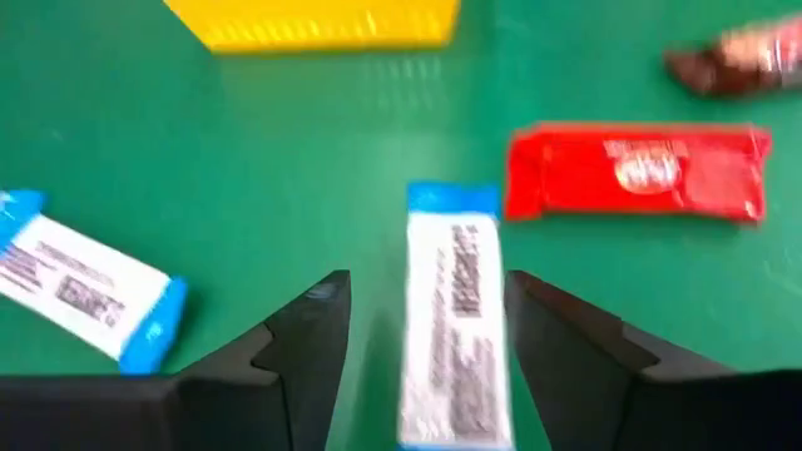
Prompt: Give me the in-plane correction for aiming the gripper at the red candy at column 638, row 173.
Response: 2.9 inches right / 0.9 inches up.

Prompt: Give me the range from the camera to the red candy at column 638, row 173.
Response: 5.5 inches.

